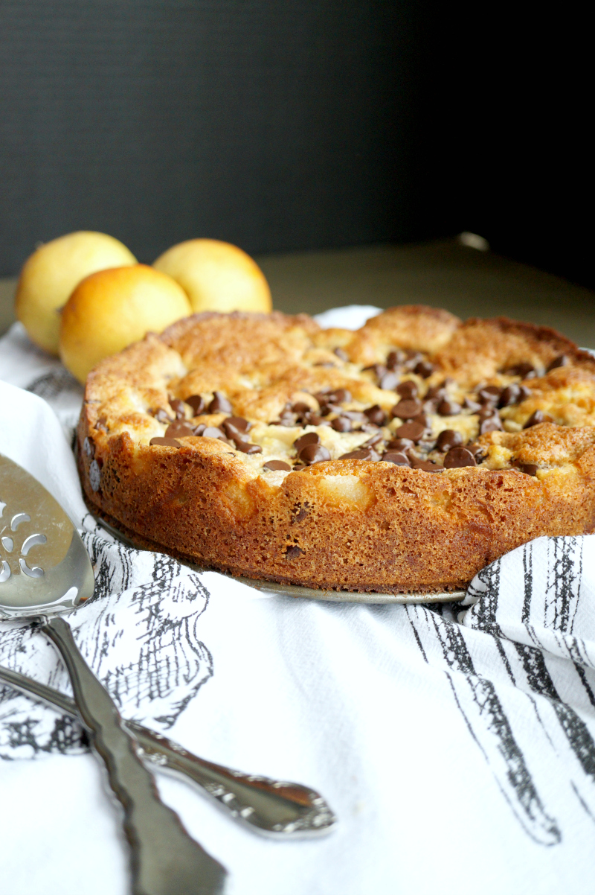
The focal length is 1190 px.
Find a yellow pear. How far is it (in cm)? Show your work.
Pixel: (116, 313)
Edge pixels: (60, 346), (173, 280)
Span in the image = sqrt((173 - 60)^2 + (346 - 280)^2) = 131 px
Physical span ≈ 6.5 cm
Distance = focal length * physical span / span in the image = 1190 * 6.5 / 131 = 59.0 cm
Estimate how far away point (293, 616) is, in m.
0.41
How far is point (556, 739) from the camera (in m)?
0.37
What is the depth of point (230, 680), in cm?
38.5
